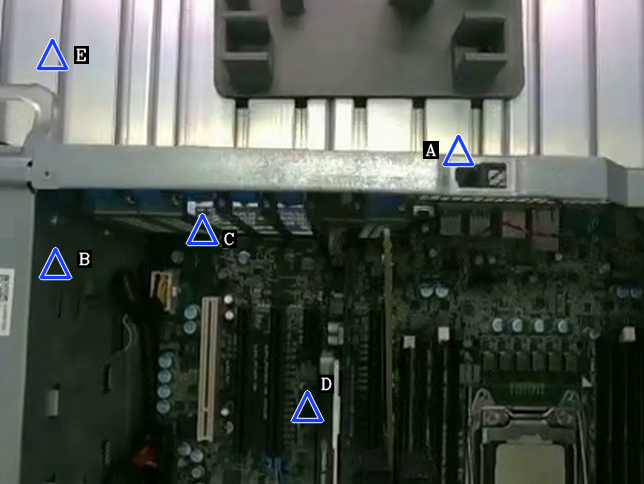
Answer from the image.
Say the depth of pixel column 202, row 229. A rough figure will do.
Around 349 mm.
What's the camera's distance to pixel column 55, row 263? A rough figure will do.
Around 257 mm.
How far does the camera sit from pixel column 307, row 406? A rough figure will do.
Around 373 mm.
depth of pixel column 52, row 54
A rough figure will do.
Around 416 mm.
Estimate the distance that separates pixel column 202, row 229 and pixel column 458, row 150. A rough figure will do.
Around 177 mm.
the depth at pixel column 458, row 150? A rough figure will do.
Around 403 mm.
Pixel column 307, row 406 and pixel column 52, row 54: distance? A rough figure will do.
Around 290 mm.
